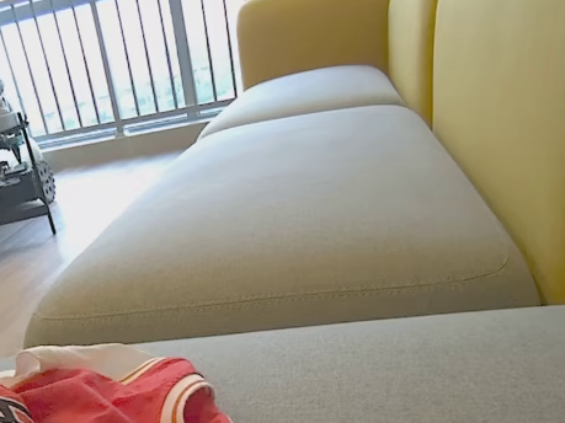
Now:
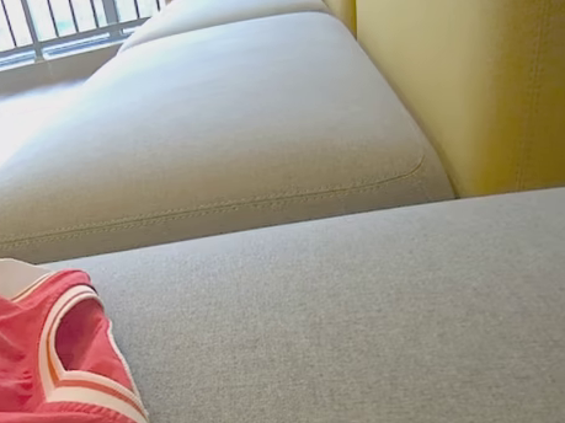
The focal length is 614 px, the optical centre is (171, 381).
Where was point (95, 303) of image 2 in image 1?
[208, 394]
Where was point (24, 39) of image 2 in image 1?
[106, 117]
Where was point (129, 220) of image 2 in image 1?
[216, 303]
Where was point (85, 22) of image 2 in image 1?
[165, 103]
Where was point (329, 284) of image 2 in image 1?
[430, 390]
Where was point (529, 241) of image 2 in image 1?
out of view
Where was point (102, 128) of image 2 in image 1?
[190, 212]
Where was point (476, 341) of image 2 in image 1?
out of view
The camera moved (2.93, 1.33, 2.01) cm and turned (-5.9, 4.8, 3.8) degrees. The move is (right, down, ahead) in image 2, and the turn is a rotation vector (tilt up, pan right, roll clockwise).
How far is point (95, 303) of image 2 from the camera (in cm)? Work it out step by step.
In image 1: (208, 394)
Lens distortion: small
With the camera's turn undone = (208, 394) rotated by (5.9, -4.8, -3.8) degrees = (155, 330)
Disparity in x = 155 - 95 = 60 px
Pixels from centre = 155 - 171 = -16 px
Depth = (focal length * move right - pixels from centre * move ahead) / disparity = (614 * 2.93 - (-16) * 2.01) / 60 = (1799.02 - (-32.16)) / 60 = 1831.18 / 60 = 30.5 cm
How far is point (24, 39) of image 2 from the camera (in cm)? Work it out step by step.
In image 1: (106, 117)
Lens distortion: small
With the camera's turn undone = (106, 117) rotated by (5.9, -4.8, -3.8) degrees = (28, 41)
Disparity in x = 28 - 24 = 4 px, too small to triangulate
Estimated depth: about 360.3 cm
